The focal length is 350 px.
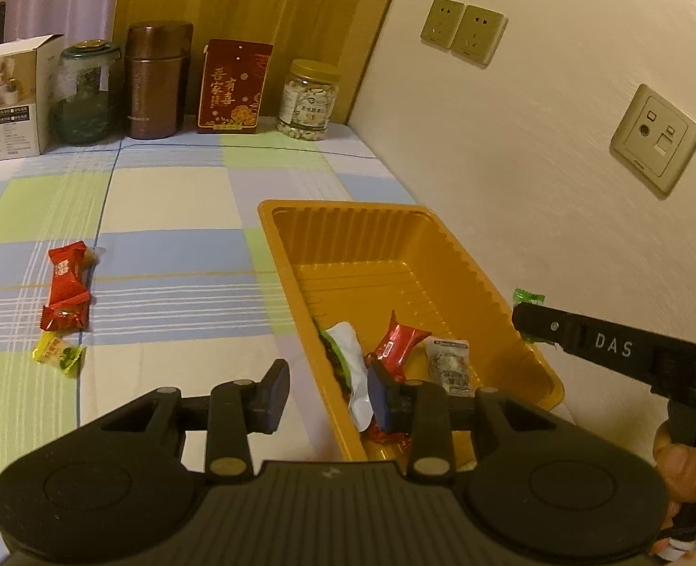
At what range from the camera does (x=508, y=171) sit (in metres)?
0.398

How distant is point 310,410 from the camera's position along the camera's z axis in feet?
0.848

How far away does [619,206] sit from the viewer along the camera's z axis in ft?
0.891

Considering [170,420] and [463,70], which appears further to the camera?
[463,70]

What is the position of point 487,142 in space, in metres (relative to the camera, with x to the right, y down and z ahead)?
(0.192, -0.190, 0.420)

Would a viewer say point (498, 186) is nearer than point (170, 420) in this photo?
No

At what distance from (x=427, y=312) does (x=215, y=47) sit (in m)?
0.487

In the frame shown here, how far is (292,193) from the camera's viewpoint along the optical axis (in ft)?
1.528

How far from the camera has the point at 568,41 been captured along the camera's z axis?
0.892ft

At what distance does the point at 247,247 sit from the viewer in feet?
1.200

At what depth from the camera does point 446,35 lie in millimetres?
431

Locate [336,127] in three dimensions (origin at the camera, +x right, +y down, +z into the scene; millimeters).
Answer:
(-21, -332, 693)

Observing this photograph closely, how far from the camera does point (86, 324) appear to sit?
0.236 meters

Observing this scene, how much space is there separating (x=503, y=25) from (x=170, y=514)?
1.799 feet

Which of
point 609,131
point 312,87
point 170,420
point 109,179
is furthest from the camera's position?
point 312,87

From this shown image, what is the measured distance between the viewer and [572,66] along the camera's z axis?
0.279 metres

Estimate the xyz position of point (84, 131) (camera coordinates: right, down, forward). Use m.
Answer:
(-0.411, -0.241, 0.390)

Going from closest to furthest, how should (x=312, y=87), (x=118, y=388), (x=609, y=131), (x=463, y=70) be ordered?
(x=118, y=388) → (x=609, y=131) → (x=463, y=70) → (x=312, y=87)

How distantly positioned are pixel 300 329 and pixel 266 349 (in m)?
0.070

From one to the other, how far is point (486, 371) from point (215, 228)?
332 mm

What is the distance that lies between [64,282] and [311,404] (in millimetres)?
245

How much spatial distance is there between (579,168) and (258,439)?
1.345 ft
